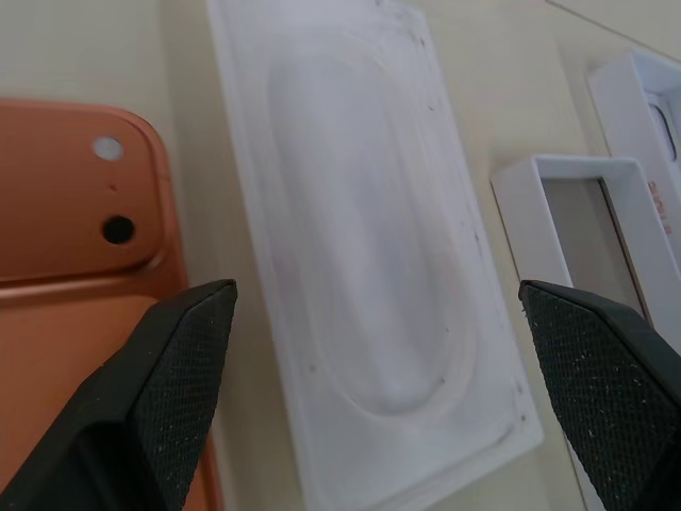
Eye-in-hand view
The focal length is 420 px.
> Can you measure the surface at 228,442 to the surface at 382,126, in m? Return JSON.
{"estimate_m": 0.125}
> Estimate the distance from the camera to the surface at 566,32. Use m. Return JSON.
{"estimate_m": 0.274}
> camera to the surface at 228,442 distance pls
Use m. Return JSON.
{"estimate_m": 0.105}
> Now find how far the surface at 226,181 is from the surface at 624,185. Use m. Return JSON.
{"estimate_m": 0.229}
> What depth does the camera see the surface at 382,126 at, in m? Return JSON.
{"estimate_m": 0.166}
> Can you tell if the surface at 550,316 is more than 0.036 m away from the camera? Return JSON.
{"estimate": true}
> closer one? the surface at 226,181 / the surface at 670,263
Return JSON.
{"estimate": "surface at 226,181"}
